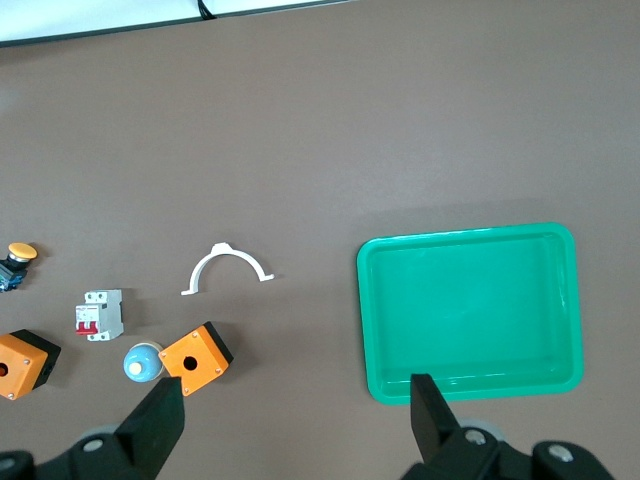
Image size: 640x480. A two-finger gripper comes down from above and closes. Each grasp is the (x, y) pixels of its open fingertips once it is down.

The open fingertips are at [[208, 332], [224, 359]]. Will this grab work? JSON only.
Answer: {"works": false, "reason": "too_narrow"}

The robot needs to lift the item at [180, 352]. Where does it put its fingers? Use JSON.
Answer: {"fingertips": [[189, 328], [228, 370]]}

